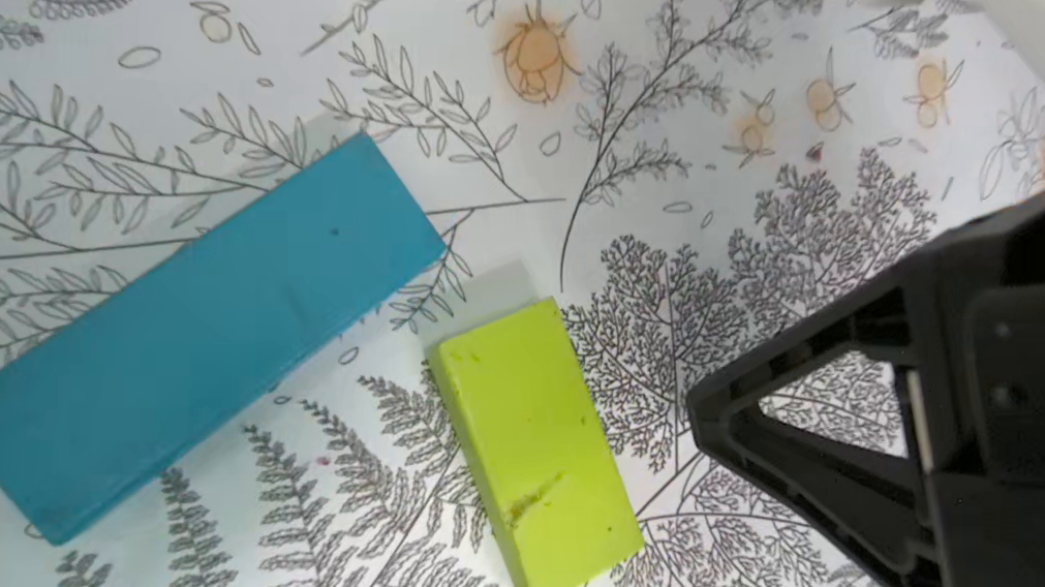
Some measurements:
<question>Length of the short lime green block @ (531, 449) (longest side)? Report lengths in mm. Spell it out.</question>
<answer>Fifty-eight millimetres</answer>
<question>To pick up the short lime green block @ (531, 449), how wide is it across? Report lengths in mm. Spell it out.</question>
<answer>Thirty-one millimetres</answer>
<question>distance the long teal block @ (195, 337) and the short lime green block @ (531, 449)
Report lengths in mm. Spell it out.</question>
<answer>Seventy-one millimetres</answer>
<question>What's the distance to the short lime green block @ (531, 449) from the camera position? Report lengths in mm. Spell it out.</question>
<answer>One hundred fifty-five millimetres</answer>
